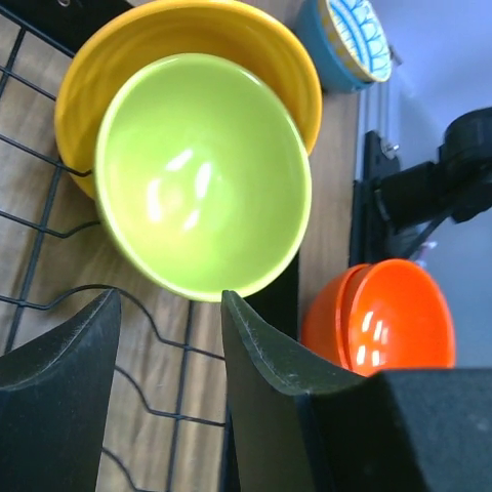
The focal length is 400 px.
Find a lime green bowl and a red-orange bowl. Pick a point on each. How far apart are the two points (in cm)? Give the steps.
Lime green bowl: pixel (203, 183), depth: about 20.9 cm
Red-orange bowl: pixel (322, 335), depth: about 27.0 cm
Gap in the image plane: about 12.4 cm
Depth gap = 27.0 - 20.9 = 6.1 cm
Straight-line distance = sqrt(gap in the image plane^2 + depth gap^2) = sqrt(12.4^2 + 6.1^2) = 13.8 cm
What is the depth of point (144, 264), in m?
0.16
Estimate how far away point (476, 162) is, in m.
0.35
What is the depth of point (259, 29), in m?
0.16
